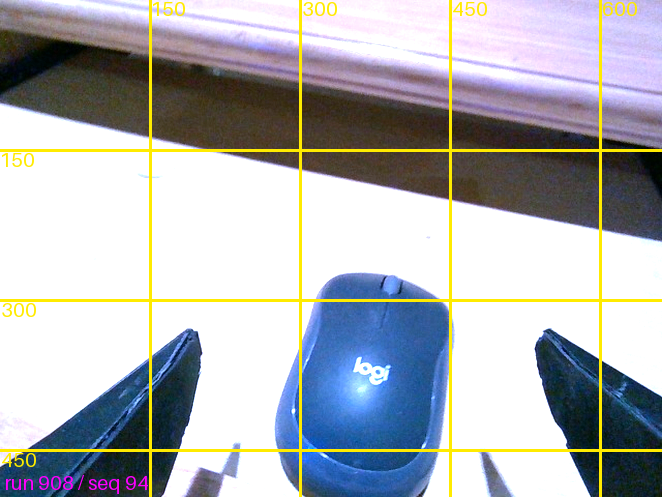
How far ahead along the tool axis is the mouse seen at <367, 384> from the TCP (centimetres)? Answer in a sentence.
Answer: Along the gripper's pointing direction, the mouse seen at <367, 384> lies ahead of the fingertips by 1.8 cm.
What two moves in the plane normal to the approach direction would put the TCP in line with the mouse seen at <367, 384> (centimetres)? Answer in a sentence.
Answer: Centering the claw on the mouse seen at <367, 384> means moving it 0.4 cm to the right and 3.3 cm down.
